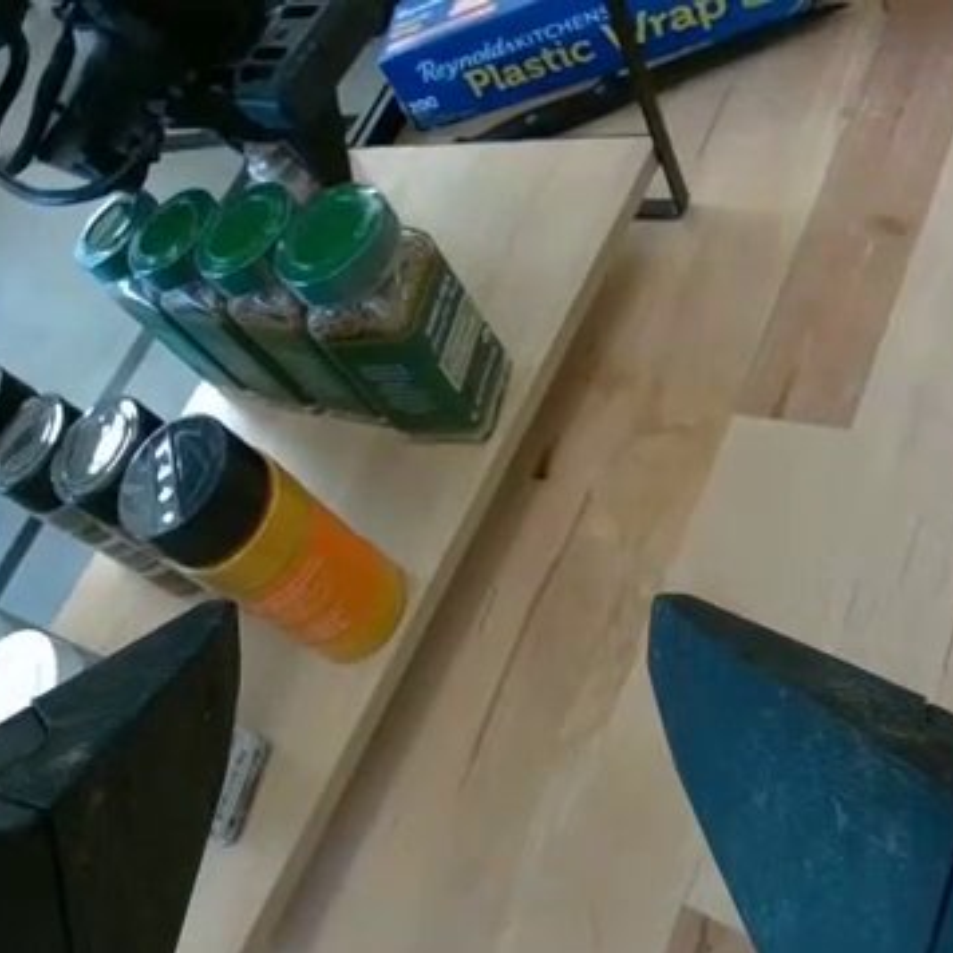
[INFO] gripper opening for the green-lidded jar located at <400, 330>: 5.3 centimetres
[INFO] the green-lidded jar located at <400, 330> len: 11.1 centimetres
[INFO] camera-nearest of the black lid located at <199, 480> and the green-lidded jar located at <400, 330>: the black lid
[INFO] the small jar located at <164, 244> camera distance: 34.6 centimetres
